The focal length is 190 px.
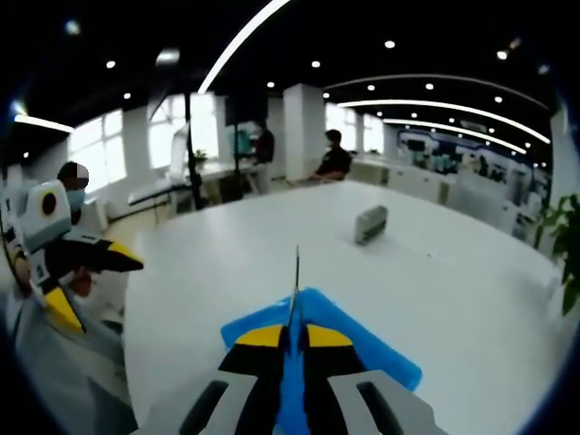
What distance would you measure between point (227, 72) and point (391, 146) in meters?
5.061

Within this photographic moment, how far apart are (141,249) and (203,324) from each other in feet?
1.157

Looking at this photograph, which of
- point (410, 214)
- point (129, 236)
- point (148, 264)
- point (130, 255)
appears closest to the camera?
point (130, 255)

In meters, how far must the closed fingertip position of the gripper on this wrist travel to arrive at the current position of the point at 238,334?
0.088

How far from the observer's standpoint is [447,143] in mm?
3328

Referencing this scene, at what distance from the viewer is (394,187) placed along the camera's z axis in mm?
2302

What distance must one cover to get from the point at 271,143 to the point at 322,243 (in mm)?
2206

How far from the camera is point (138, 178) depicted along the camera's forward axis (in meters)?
2.712

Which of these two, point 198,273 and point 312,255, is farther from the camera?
point 312,255

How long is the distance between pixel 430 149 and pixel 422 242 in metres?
5.227

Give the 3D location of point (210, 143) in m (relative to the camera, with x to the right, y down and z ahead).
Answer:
(-1.673, -1.810, 3.376)

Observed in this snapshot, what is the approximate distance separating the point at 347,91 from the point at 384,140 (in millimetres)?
2286

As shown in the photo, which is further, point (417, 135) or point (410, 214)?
point (417, 135)

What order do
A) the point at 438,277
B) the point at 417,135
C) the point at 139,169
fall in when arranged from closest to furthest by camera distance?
the point at 438,277 < the point at 139,169 < the point at 417,135

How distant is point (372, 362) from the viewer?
151 millimetres

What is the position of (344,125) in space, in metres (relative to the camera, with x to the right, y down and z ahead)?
(1.464, -2.988, 4.648)

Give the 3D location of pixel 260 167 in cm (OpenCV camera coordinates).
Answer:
(-37.0, -75.2, 211.5)

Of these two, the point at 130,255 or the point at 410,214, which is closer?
the point at 130,255

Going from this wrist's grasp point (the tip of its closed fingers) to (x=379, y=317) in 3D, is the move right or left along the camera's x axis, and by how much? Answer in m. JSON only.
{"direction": "right", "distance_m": 0.119}

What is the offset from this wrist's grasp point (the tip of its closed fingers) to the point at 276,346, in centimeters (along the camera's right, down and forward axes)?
(-1.1, -1.0, -5.0)

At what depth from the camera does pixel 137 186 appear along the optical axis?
9.004ft

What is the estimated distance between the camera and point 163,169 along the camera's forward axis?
2.972 metres

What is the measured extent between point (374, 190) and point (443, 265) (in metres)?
0.675

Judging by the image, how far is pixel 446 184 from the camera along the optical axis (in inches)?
76.97

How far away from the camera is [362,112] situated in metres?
4.807

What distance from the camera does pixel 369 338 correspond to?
15.6 cm

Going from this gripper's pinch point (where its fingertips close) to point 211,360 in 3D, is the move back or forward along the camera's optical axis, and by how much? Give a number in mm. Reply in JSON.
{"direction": "forward", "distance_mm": 52}
